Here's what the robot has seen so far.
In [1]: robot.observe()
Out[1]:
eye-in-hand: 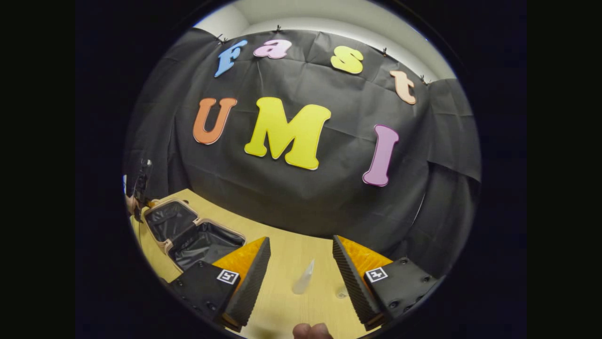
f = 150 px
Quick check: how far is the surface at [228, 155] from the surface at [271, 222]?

About 48.3 cm.

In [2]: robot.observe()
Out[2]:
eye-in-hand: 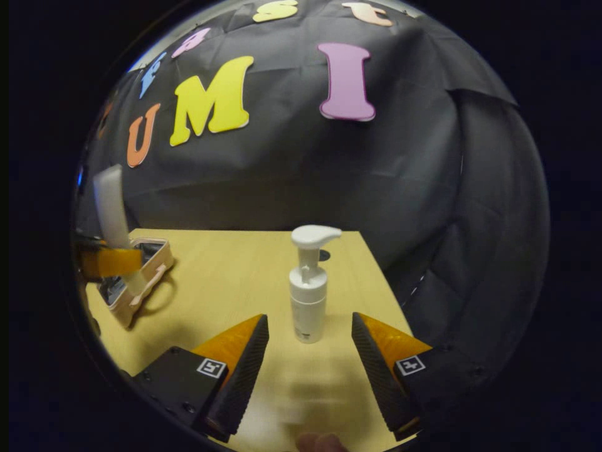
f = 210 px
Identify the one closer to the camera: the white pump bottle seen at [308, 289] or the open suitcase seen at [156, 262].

The white pump bottle.

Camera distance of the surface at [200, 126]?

About 58.9 cm.

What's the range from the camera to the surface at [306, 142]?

About 61.2 cm.

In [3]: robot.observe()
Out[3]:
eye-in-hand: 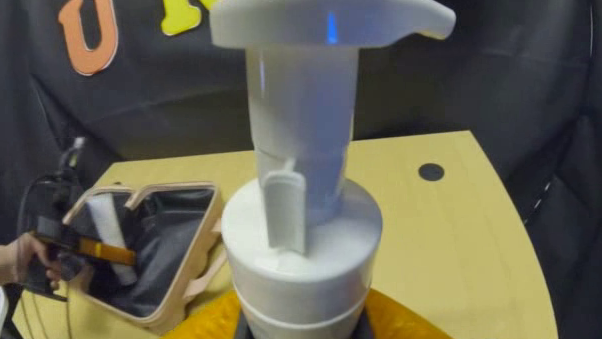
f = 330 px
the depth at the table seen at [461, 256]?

About 47.0 cm.

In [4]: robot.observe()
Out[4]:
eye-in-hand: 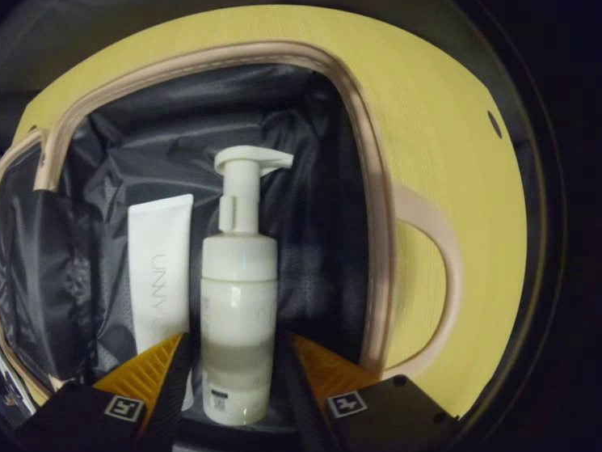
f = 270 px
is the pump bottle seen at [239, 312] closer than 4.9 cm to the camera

No.

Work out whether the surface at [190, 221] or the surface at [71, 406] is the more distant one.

The surface at [190, 221].

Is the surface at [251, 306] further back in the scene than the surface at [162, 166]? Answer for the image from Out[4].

No.

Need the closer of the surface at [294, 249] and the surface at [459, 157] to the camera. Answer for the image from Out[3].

The surface at [294, 249].

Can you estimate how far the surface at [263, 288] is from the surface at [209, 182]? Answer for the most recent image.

About 9.4 cm.

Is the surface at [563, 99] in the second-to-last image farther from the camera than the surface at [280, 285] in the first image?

Yes.

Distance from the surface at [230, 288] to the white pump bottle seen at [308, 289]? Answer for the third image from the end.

About 28.9 cm.

